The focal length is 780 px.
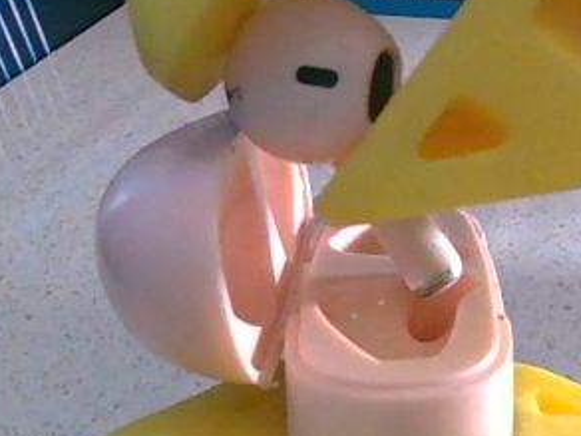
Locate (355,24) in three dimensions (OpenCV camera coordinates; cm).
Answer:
(0.5, -1.6, 6.5)

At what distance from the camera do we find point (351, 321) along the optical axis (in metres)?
0.071

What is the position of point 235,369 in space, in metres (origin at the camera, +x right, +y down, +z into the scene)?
(-0.005, 0.013, 0.072)

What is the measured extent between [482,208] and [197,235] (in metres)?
0.437

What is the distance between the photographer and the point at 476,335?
6.6 centimetres

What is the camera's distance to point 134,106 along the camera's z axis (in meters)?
0.676

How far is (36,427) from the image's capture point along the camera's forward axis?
420 millimetres

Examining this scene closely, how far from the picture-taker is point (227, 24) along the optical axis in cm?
6.6

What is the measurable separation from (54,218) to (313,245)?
1.689 feet

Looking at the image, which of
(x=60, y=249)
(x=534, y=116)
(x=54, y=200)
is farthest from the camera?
(x=54, y=200)

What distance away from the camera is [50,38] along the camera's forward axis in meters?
0.799

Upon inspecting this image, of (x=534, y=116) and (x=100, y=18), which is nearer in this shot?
(x=534, y=116)

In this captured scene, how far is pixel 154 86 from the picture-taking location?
701 mm

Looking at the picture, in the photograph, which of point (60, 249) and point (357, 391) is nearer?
point (357, 391)

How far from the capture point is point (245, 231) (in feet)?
0.231

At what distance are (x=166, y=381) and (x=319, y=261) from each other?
366mm

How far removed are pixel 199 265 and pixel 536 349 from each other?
1.163 ft

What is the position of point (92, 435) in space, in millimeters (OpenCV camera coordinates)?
(-95, 105, 408)

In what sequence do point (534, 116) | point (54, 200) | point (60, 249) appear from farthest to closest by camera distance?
point (54, 200)
point (60, 249)
point (534, 116)

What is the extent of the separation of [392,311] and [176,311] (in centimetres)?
1.9

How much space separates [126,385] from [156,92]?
12.89 inches

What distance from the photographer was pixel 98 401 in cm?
42.5

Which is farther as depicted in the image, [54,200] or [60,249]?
[54,200]
